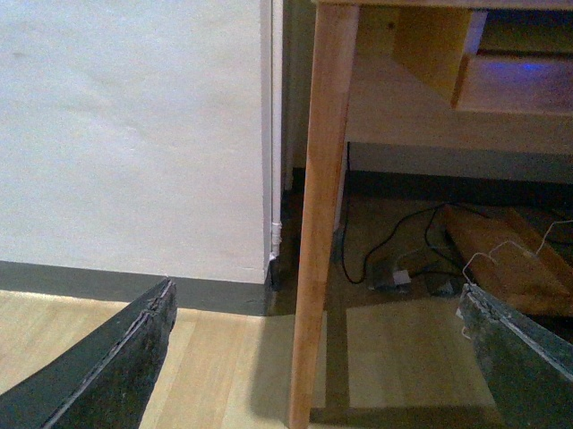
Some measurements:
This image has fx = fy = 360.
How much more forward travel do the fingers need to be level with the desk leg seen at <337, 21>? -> Still 27.7 centimetres.
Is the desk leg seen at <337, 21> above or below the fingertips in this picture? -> In the picture, the desk leg seen at <337, 21> is above the fingertips.
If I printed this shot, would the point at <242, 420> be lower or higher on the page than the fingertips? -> In the shot, the point at <242, 420> appears lower than the fingertips.
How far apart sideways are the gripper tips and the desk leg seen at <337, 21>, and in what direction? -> 3.6 centimetres right, roughly.
